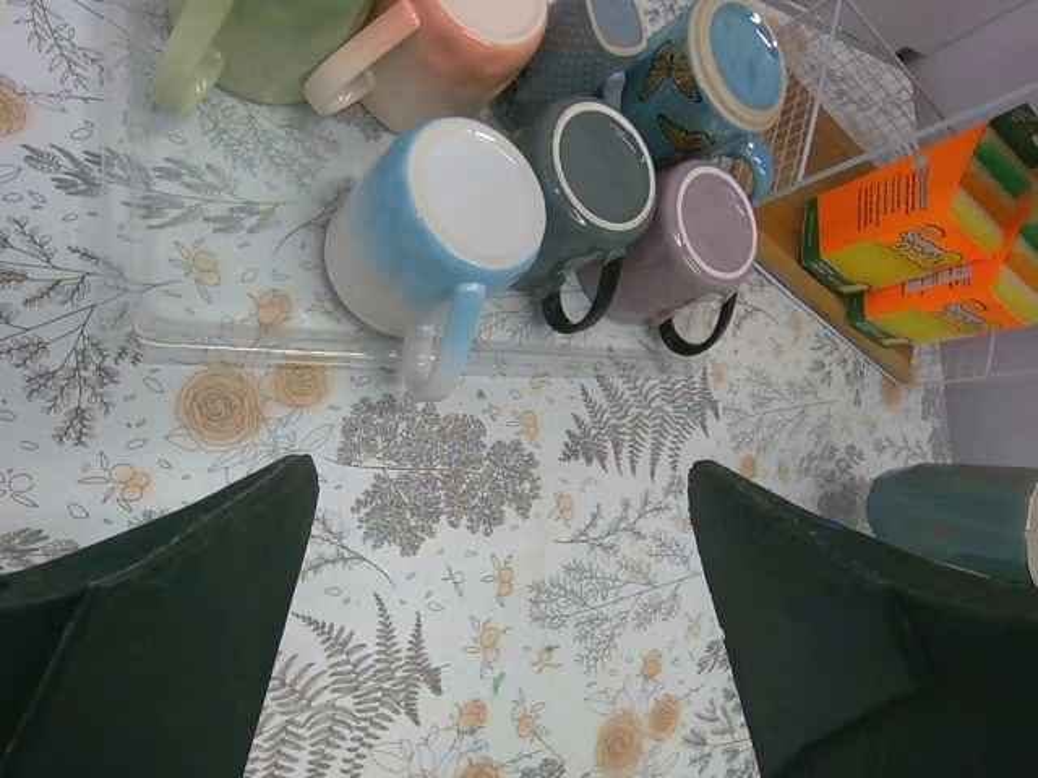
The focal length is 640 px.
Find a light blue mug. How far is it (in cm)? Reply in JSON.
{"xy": [438, 227], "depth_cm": 27.0}
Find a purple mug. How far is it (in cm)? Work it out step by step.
Pixel: (693, 255)
Edge pixels: (635, 322), (742, 191)
Apparent size = sqrt((742 - 635)**2 + (322 - 191)**2) = 169 px
Actual size ~ 10.5 cm
Distance from the camera = focal length * actual size / apparent size = 640 * 10.5 / 169 = 39.8 cm
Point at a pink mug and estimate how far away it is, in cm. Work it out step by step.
Pixel: (427, 60)
Edge pixels: (321, 66), (524, 66)
Apparent size = 524 - 321 = 203 px
Actual size ~ 10.0 cm
Distance from the camera = focal length * actual size / apparent size = 640 * 10.0 / 203 = 31.5 cm
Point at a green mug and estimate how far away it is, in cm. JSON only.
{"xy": [261, 47], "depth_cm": 29.0}
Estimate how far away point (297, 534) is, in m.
0.14
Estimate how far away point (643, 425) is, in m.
0.45
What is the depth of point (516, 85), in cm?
38.5
